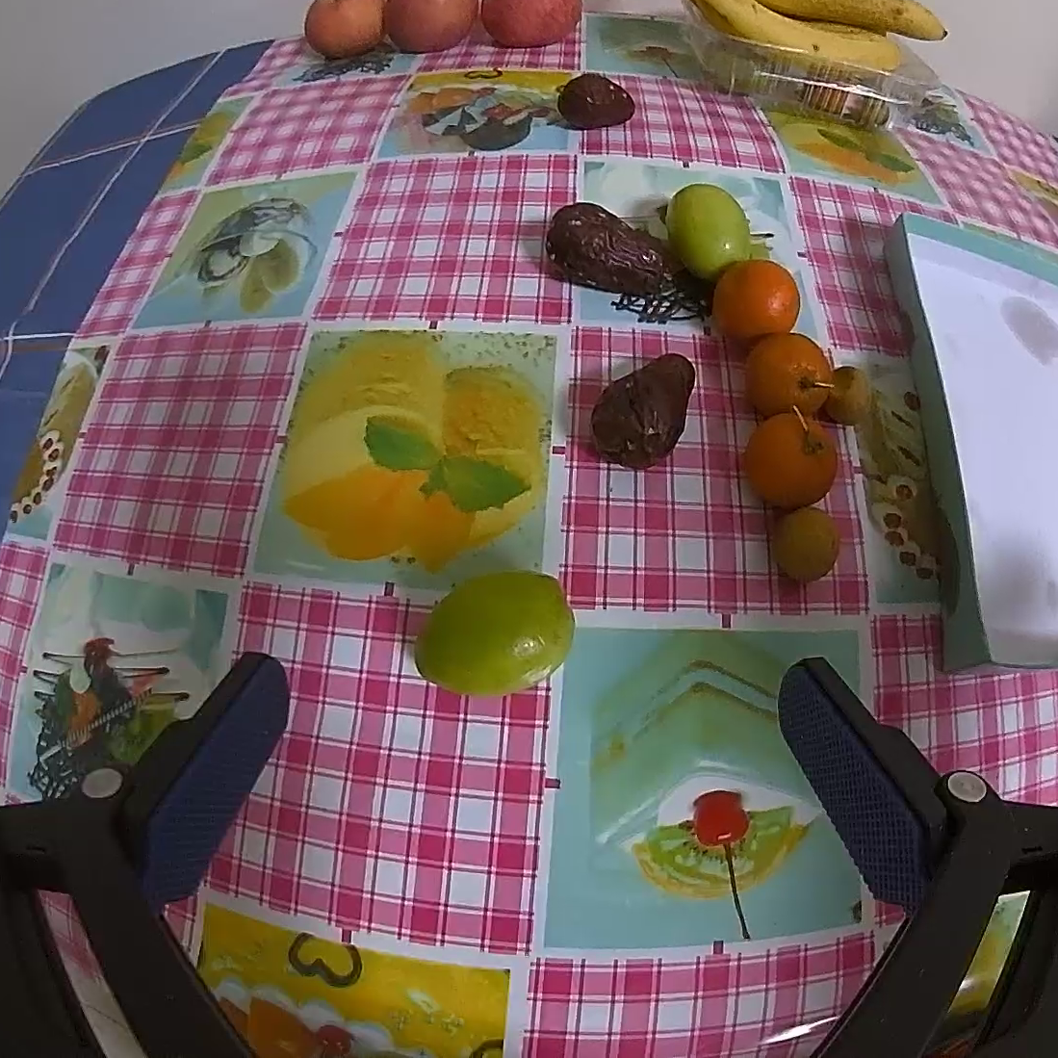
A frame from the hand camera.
Looking at the image, the green fruit located at (495, 632) is positioned relative to the dark fruit located at (594, 99) in this vertical direction: down.
the green fruit located at (495, 632) is the destination; in depth from the camera, the dark fruit located at (594, 99) goes closer
In image terms, the vertical direction the green fruit located at (495, 632) must move to reach the dark avocado is up.
